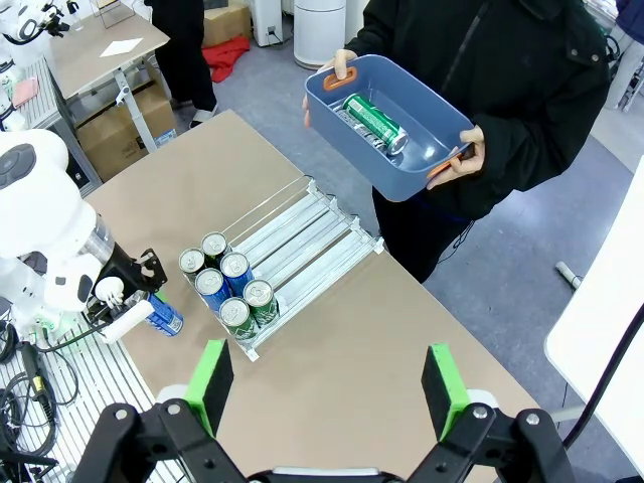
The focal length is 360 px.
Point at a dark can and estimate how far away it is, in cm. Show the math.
Location: (260, 299)
Edges: (250, 307), (274, 295)
Size in pixels = sqrt((274 - 250)^2 + (307 - 295)^2) = 27 px
True size ≈ 4.7 cm
Distance = focal length * true size / size in pixels = 360 * 4.7 / 27 = 62.7 cm
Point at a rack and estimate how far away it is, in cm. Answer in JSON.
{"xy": [298, 242], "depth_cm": 82.1}
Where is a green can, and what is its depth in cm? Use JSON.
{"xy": [380, 125], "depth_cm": 64.1}
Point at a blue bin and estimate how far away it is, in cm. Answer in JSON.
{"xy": [433, 123], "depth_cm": 64.7}
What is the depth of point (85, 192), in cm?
177.9
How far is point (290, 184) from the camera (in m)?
0.906
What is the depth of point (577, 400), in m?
1.436
